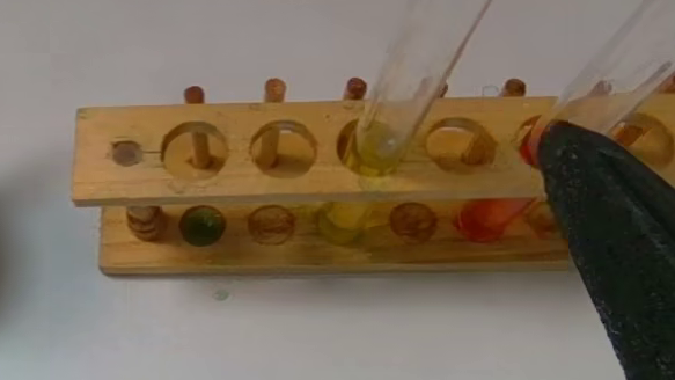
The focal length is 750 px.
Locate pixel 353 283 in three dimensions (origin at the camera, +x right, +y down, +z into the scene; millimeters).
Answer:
(6, 41, 337)

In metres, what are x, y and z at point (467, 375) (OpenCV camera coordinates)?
(0.051, 0.076, 0.326)

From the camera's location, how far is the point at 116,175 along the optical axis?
24.6 cm

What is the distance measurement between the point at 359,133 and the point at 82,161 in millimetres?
94

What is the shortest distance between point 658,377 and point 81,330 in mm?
260

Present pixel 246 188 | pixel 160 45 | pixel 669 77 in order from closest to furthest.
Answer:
1. pixel 669 77
2. pixel 246 188
3. pixel 160 45

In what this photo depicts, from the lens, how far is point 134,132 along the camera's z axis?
0.831 feet

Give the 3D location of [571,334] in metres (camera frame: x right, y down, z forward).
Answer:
(0.095, 0.060, 0.339)

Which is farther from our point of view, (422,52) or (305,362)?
(305,362)

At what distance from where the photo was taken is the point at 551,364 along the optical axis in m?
0.333

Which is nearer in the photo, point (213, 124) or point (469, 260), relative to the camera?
point (213, 124)

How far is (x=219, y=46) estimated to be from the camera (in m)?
0.381

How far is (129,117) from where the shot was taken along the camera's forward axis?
10.04 inches

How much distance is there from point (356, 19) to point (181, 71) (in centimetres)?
9.7

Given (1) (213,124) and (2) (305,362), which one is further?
(2) (305,362)

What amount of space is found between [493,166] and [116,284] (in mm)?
166

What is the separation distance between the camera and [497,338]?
13.17 inches

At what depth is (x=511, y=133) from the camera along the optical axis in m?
0.275

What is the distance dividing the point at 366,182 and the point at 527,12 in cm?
19.9

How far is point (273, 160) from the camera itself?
263 millimetres

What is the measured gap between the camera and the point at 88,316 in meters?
0.313

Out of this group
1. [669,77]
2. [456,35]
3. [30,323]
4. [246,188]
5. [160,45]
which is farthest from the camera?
[160,45]
